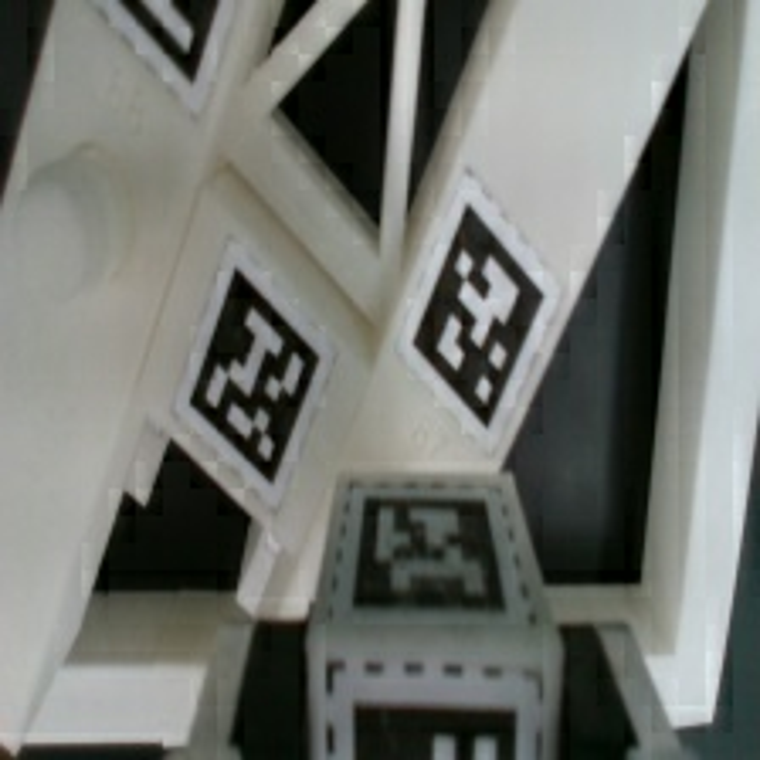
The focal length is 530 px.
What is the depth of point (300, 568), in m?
0.119
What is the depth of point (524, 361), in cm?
11.1
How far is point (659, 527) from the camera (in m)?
0.213
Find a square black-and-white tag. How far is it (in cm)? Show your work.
Location: (256, 385)
Opposite edges: (195, 354), (320, 395)
Size in pixels = √((320 − 195)² + (395 − 354)²) = 132 px
Actual size ≈ 2.6 cm
Depth = focal length × actual size ÷ size in pixels = 530 × 2.6 ÷ 132 = 10.4 cm
